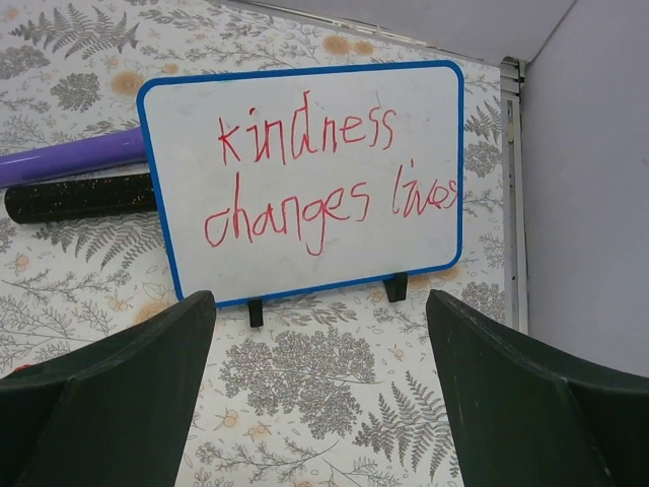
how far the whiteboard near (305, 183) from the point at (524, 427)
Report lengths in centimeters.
32.1 centimeters.
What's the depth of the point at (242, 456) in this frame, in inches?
14.3 inches.
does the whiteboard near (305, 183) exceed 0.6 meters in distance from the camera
No.
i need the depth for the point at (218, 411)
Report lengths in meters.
0.375 meters.
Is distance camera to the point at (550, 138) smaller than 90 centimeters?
Yes.
